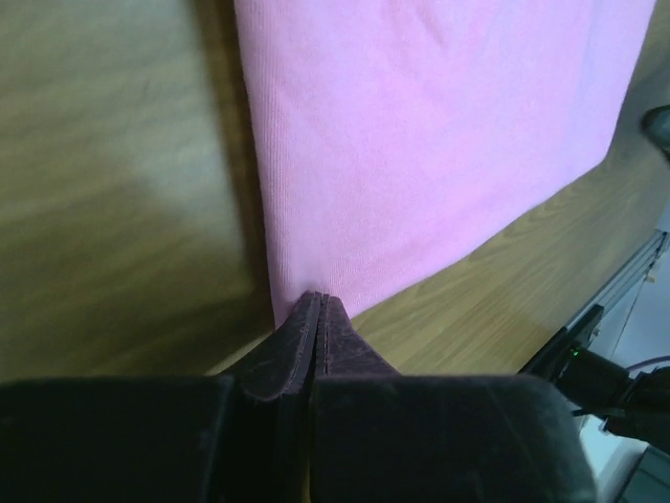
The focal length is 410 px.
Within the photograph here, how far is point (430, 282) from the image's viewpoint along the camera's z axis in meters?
0.211

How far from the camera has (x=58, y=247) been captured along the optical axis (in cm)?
9.2

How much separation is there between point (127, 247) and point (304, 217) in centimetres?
5.4

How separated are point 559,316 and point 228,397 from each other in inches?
17.70

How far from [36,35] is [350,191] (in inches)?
3.70

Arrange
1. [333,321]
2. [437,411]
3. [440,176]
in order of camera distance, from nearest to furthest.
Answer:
1. [437,411]
2. [333,321]
3. [440,176]

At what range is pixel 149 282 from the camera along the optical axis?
0.361 ft

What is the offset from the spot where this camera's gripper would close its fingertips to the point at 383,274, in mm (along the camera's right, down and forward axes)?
(25, -9, 24)

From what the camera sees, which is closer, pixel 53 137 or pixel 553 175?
pixel 53 137

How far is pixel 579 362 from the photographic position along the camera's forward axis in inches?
17.61

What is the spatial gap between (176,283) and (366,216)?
0.073 m

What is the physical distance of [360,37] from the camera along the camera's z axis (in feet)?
0.404

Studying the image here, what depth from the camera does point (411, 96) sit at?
14.8cm

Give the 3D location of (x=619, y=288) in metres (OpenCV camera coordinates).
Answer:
(0.391, 0.043, 0.563)

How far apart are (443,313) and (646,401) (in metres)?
0.302

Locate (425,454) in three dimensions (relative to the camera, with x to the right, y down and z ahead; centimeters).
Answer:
(0.6, 1.4, 3.0)

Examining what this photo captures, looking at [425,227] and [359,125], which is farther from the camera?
[425,227]

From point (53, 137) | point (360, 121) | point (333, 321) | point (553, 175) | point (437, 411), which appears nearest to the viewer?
point (437, 411)

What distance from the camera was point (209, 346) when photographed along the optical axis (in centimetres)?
13.2

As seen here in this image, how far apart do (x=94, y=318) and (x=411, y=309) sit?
0.475ft

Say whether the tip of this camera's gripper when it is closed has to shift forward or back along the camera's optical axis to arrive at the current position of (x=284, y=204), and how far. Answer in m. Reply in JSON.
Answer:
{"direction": "back", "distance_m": 0.022}

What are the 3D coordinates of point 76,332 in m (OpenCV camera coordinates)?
(-0.066, 0.019, 0.103)

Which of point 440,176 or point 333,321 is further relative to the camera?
point 440,176

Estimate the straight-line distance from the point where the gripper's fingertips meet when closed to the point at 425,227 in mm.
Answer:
63

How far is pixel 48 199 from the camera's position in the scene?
0.287ft

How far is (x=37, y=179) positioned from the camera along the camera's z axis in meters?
0.085

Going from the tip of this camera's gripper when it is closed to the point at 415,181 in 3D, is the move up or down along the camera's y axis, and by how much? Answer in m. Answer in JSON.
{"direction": "up", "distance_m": 0.047}
